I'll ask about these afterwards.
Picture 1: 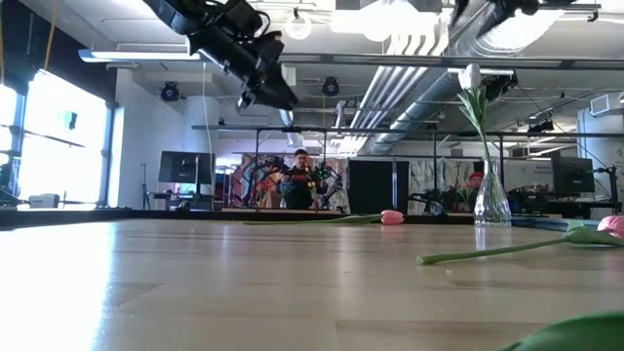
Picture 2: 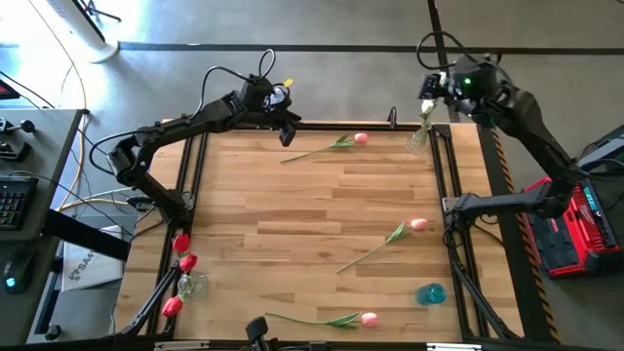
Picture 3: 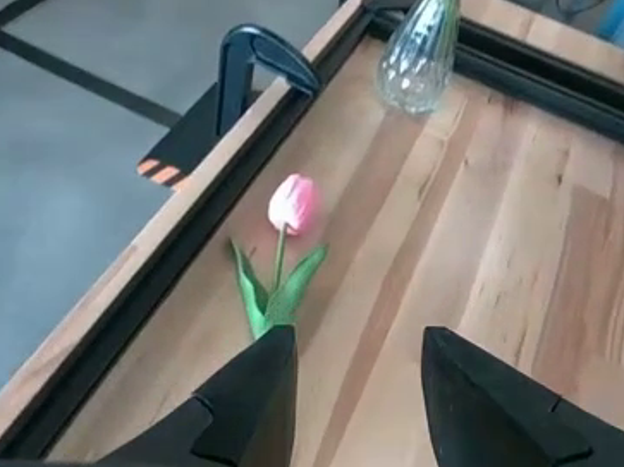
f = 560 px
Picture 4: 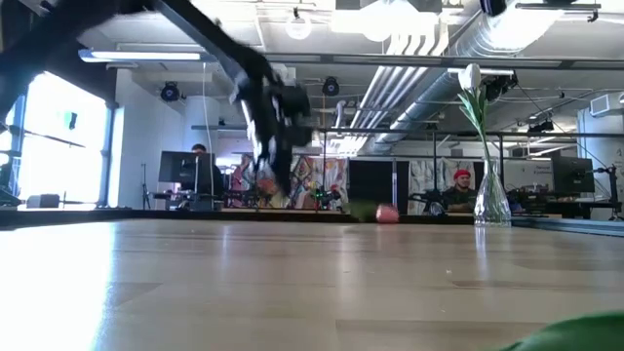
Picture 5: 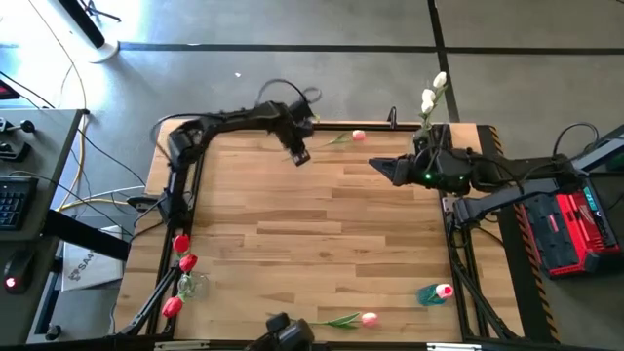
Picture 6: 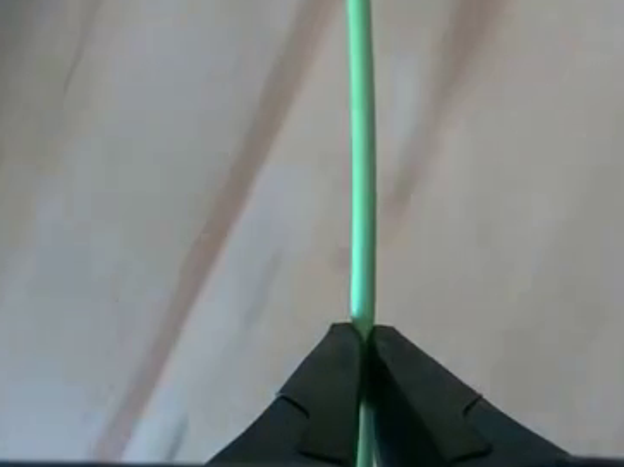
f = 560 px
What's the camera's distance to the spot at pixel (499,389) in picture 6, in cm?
Depth: 16.0 centimetres.
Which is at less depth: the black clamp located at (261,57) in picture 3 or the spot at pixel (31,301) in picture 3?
That's the black clamp located at (261,57) in picture 3.
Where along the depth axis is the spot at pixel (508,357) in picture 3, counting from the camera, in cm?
It's about 38.1 centimetres away.
